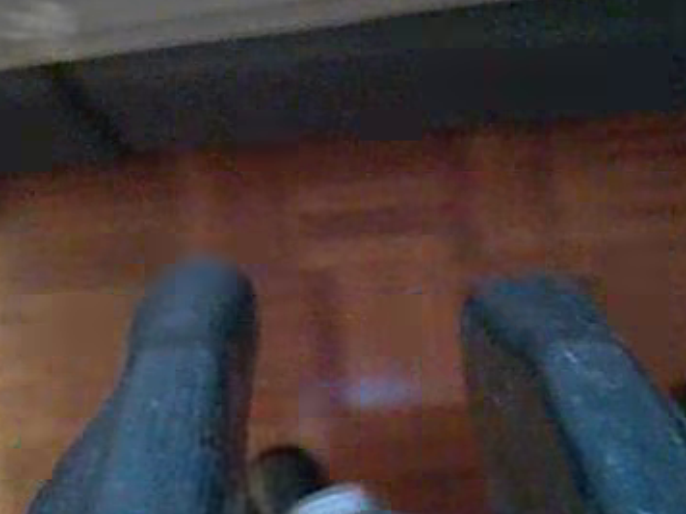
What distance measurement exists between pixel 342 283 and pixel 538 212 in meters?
0.180

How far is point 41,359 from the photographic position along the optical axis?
65.1cm

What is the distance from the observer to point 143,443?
6.2cm

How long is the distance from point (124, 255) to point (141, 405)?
61.7cm

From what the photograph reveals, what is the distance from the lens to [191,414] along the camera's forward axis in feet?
0.213

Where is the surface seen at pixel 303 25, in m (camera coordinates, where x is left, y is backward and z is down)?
(0.020, -0.396, -0.117)

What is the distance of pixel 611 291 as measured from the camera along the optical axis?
0.671m

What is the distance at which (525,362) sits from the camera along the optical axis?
79mm

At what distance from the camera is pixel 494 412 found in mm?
93

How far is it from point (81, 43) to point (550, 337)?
1.184 ft

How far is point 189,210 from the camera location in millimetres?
665

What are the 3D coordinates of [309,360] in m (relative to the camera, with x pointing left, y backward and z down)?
(0.029, -0.659, 0.089)

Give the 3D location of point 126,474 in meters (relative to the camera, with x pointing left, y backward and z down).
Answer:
(0.017, -0.060, 0.017)

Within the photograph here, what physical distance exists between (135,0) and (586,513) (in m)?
0.345

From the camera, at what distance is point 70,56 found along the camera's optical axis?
39.8 cm

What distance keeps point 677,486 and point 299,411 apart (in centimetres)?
60.9

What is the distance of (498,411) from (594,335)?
0.017m

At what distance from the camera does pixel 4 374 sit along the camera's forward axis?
64.8 centimetres
